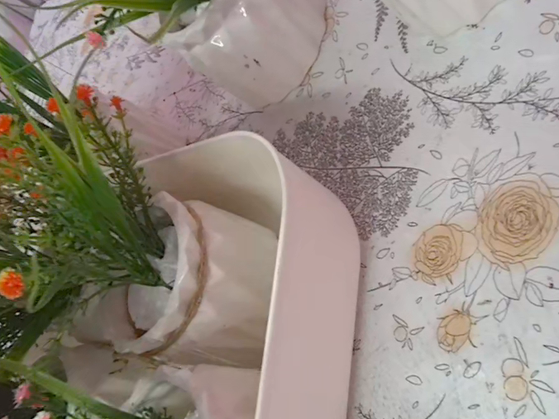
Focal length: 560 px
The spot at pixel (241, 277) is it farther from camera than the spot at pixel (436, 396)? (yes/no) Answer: yes
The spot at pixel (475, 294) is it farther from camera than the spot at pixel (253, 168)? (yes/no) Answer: no
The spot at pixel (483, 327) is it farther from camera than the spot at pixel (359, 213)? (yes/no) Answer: no
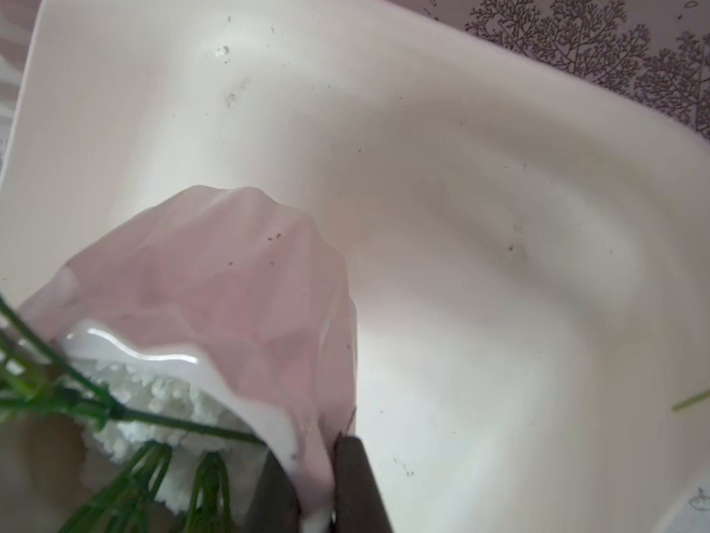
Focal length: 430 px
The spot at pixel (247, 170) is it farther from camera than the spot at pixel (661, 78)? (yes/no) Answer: yes
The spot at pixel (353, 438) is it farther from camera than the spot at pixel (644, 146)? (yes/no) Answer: no
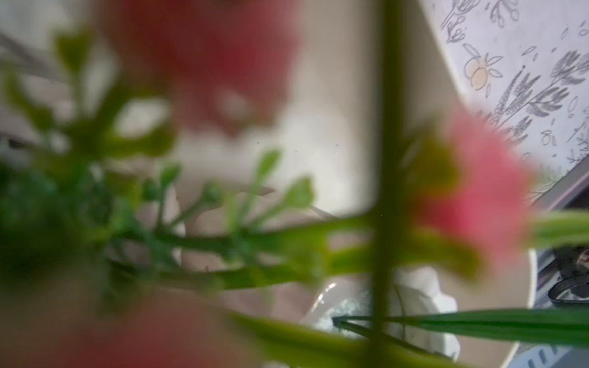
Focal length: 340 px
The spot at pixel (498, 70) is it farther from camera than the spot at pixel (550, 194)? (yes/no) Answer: no
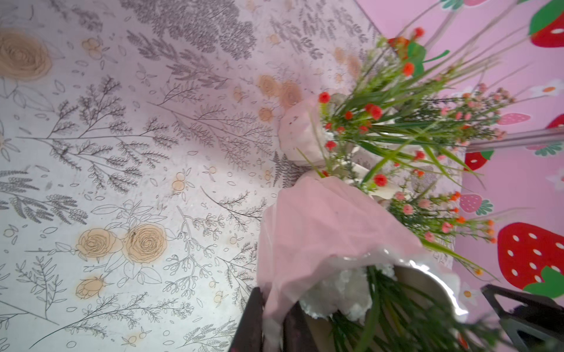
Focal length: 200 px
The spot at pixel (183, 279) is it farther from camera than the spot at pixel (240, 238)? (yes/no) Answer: no
